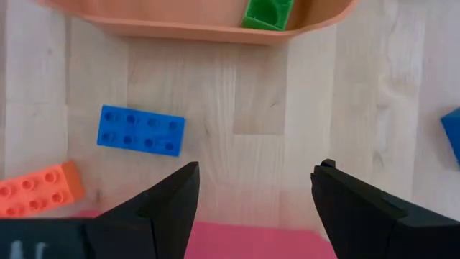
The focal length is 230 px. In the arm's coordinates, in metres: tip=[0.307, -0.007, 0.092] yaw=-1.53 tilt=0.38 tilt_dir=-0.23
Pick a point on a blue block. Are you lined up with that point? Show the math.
Blue block: pixel (141, 131)
Spot straight below the gripper: (230, 151)
Error right in the image ≈ -0.071 m
Error up in the image ≈ 0.018 m
Image right, in the arm's axes = (cos(yaw), sin(yaw)) = (cos(-1.53), sin(-1.53)) = (0.041, -0.999)
Image up, in the arm's axes = (-sin(yaw), cos(yaw)) = (0.999, 0.041)
Move = error right × image right + error up × image up = -0.071 × (0.041, -0.999) + 0.018 × (0.999, 0.041) = (0.015, 0.072) m
Target = tip + move = (0.307, -0.007) + (0.015, 0.072) = (0.322, 0.065) m
Distance to move = √(0.015² + 0.072²) = 0.074 m
Lined up (within 0.02 m)? 0.074 ≥ 0.02, so no
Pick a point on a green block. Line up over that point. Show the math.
Green block: pixel (267, 13)
Spot straight below the gripper: (230, 151)
Error right in the image ≈ 0.026 m
Error up in the image ≈ 0.110 m
Image right, in the arm's axes = (cos(yaw), sin(yaw)) = (cos(-1.53), sin(-1.53)) = (0.041, -0.999)
Image up, in the arm's axes = (-sin(yaw), cos(yaw)) = (0.999, 0.041)
Move = error right × image right + error up × image up = 0.026 × (0.041, -0.999) + 0.110 × (0.999, 0.041) = (0.111, -0.021) m
Target = tip + move = (0.307, -0.007) + (0.111, -0.021) = (0.418, -0.028) m
Distance to move = √(0.111² + (-0.021)²) = 0.113 m
Lined up to begin with (within 0.02 m)? 0.113 ≥ 0.02, so no
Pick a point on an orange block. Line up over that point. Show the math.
Orange block: pixel (36, 188)
Spot straight below the gripper: (230, 151)
Error right in the image ≈ -0.148 m
Error up in the image ≈ -0.026 m
Image right, in the arm's axes = (cos(yaw), sin(yaw)) = (cos(-1.53), sin(-1.53)) = (0.041, -0.999)
Image up, in the arm's axes = (-sin(yaw), cos(yaw)) = (0.999, 0.041)
Move = error right × image right + error up × image up = -0.148 × (0.041, -0.999) + (-0.026) × (0.999, 0.041) = (-0.032, 0.147) m
Target = tip + move = (0.307, -0.007) + (-0.032, 0.147) = (0.275, 0.140) m
Distance to move = √((-0.032)² + 0.147²) = 0.150 m
Lined up to begin with (within 0.02 m)? 0.150 ≥ 0.02, so no
